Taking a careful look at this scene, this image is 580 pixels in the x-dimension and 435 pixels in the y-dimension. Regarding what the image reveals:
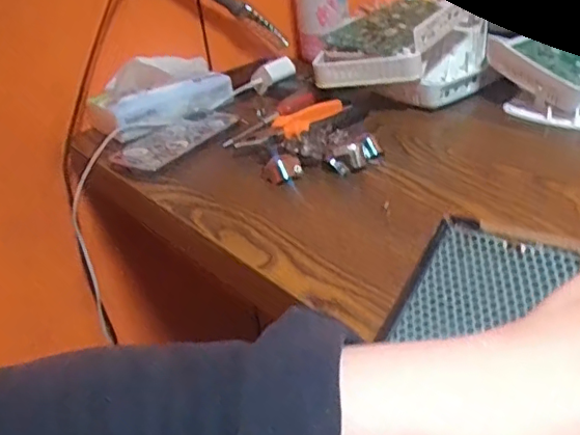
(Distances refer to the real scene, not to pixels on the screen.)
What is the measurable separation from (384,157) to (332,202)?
8.4cm

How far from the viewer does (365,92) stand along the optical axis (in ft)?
2.226

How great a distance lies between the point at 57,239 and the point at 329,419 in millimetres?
755

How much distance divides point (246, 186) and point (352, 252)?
124mm

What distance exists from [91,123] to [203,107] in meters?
0.113

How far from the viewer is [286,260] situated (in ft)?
1.390

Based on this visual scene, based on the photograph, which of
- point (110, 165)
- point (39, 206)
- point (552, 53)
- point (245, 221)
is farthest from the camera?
point (39, 206)

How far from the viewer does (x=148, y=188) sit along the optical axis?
1.644ft

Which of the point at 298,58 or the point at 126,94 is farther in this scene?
the point at 298,58

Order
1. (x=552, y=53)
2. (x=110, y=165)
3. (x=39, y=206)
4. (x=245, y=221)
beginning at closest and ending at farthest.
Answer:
(x=245, y=221)
(x=110, y=165)
(x=552, y=53)
(x=39, y=206)

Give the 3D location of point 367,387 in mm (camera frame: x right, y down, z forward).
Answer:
(24, 52, 182)

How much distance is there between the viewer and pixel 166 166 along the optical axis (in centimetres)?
53.6

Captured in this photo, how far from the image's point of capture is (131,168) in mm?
523

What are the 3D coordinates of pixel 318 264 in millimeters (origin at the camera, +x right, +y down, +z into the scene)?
(20, 33, 422)

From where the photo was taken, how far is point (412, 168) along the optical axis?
519 mm

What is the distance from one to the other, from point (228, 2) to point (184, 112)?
0.453ft

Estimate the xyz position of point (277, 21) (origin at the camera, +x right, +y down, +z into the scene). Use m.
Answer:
(-0.016, -0.246, 0.742)

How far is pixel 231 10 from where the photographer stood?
0.647 m

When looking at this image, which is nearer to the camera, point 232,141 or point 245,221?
point 245,221

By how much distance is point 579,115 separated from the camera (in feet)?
1.787

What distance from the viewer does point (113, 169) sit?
0.531 m

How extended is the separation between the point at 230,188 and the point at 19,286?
0.505 m

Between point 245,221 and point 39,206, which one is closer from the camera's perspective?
point 245,221
